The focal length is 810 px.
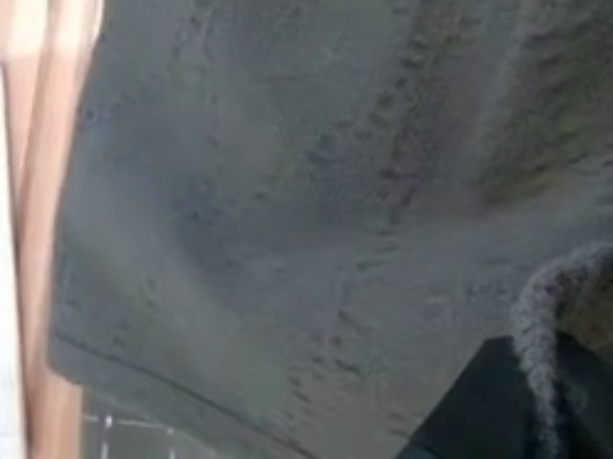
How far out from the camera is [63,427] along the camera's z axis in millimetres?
393

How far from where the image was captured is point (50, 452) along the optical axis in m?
0.401

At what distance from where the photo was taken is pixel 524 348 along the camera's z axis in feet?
0.320

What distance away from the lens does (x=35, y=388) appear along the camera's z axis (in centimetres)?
42.0

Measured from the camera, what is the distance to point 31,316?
0.433 metres

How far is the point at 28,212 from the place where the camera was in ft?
1.451

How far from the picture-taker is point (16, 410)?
42.6 centimetres

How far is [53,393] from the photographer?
15.90 inches
